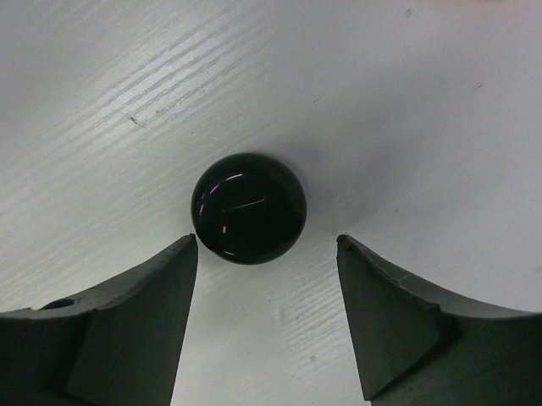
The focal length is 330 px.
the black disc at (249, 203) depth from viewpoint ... 13.4 cm
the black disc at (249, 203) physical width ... 4.8 cm
